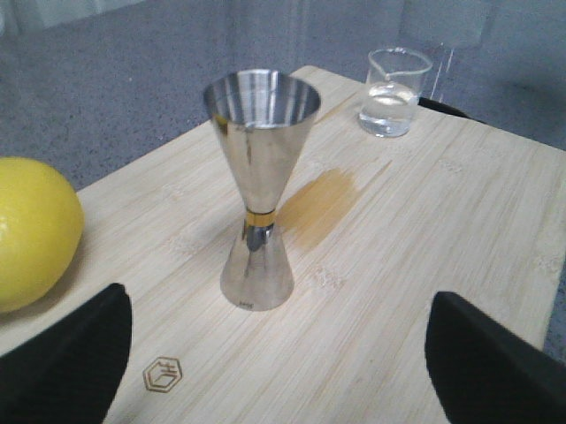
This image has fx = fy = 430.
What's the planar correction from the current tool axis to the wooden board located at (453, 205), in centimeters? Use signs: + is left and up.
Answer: -12.2, -4.3
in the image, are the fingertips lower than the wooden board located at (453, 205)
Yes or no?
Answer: yes
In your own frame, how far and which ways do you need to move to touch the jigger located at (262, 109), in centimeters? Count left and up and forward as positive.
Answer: 0.7, 4.0, 9.1
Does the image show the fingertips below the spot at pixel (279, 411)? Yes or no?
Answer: no
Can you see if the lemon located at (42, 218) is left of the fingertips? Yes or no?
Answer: yes
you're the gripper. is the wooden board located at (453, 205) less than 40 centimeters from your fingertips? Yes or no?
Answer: yes
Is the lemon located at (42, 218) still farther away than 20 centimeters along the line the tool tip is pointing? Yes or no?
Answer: no
